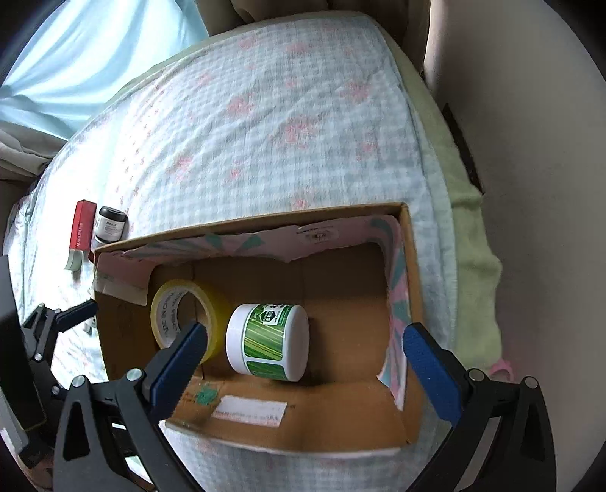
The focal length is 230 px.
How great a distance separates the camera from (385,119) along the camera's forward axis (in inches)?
9.13

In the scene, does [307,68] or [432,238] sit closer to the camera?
[432,238]

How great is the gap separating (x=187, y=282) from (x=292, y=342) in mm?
129

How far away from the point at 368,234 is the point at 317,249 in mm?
52

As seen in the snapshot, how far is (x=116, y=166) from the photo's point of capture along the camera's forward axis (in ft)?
1.078

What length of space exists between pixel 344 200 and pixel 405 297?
0.133 metres

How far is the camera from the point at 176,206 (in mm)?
279

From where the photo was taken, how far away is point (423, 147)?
22.1 cm

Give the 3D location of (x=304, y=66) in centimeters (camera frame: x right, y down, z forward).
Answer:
(0.2, -29.6, 26.6)

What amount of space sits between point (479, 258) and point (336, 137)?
21.7 cm

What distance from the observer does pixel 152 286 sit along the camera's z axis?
266 mm

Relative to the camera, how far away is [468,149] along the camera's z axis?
1.224 feet

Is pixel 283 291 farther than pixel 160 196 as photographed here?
No

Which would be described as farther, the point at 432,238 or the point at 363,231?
the point at 432,238

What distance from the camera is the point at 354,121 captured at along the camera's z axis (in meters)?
0.242

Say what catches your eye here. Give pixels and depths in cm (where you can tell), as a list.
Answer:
- carton (81, 231)
- box (288, 432): 14.4 cm
- jar (269, 341): 16.9 cm
- tape (182, 322)

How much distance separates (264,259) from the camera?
0.784 ft

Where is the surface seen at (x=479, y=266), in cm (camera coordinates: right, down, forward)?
(20.0, 0.8, 20.9)
